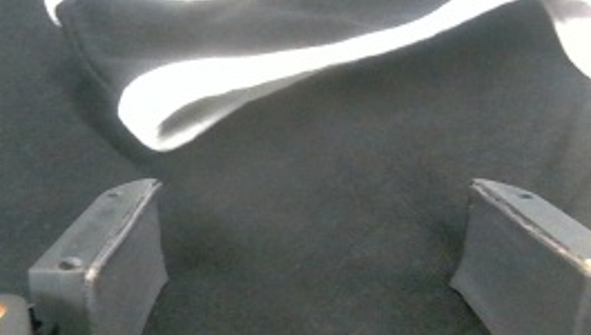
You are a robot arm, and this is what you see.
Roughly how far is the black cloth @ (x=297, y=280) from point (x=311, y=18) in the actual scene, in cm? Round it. about 9 centimetres
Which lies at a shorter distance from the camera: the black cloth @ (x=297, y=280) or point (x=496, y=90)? the black cloth @ (x=297, y=280)
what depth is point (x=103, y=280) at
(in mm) about 66 millimetres
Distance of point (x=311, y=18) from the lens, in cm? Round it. about 15 centimetres
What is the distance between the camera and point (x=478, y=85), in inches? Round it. about 6 inches
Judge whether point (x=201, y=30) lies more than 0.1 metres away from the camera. yep
